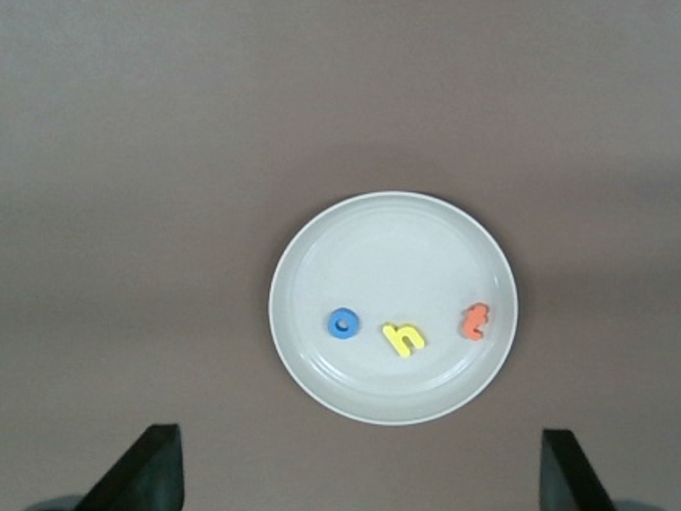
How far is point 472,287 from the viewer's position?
0.497 meters

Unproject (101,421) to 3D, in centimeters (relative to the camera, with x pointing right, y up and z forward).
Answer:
(-20.8, -14.6, 57.0)

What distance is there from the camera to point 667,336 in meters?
0.492

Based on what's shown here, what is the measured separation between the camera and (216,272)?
0.519 metres

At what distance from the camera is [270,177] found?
0.492 m

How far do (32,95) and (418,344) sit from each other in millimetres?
364

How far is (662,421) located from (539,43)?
342mm

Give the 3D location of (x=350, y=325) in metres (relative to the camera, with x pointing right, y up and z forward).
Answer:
(0.010, -0.058, 0.513)

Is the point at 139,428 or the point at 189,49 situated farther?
the point at 139,428

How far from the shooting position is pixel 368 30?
17.77 inches

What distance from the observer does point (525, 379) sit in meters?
0.517

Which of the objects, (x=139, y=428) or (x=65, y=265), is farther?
(x=139, y=428)

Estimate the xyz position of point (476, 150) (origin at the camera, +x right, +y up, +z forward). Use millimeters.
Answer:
(107, 82, 468)

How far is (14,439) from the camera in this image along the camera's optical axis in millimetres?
583

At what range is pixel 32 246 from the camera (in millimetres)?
529

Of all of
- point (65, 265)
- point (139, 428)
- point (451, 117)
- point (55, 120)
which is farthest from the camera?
point (139, 428)

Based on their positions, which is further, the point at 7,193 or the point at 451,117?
the point at 7,193

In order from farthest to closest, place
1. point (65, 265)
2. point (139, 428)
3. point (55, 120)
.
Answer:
point (139, 428), point (65, 265), point (55, 120)

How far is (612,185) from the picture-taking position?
46.3 centimetres

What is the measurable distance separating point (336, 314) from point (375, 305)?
0.033 meters

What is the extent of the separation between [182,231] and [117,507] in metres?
0.403

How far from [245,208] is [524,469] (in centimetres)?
33.4

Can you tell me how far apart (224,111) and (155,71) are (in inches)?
2.35
